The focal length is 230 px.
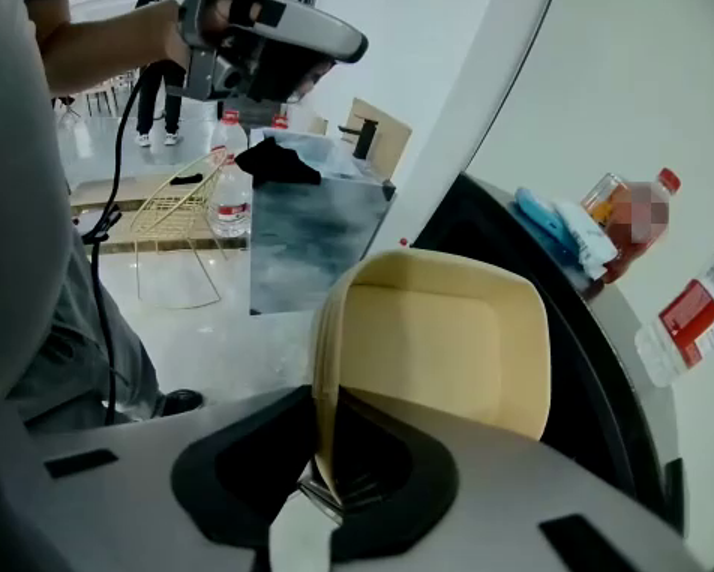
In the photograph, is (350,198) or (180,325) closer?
(350,198)

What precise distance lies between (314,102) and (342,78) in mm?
528

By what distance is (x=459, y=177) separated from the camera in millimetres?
223

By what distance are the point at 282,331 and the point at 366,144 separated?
0.971 m

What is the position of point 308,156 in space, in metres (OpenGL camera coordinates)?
(-0.221, 0.622, -0.984)

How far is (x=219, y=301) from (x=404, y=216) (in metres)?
1.031

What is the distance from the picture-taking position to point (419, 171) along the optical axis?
2.539 ft

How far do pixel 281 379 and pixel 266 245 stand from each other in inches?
24.75

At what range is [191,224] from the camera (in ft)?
3.928

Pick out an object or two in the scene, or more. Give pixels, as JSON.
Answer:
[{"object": "container", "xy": [443, 338]}]

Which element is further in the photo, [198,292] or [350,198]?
[198,292]

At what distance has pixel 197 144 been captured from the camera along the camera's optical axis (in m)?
1.569

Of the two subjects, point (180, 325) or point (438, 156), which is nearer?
point (438, 156)

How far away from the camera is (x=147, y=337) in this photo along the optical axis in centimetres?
82.9

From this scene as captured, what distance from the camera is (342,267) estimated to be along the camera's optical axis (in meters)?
1.073

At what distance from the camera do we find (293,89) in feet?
0.565

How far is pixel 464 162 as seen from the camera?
0.793 metres

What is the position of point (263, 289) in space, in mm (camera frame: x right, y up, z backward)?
(-432, -15, -991)
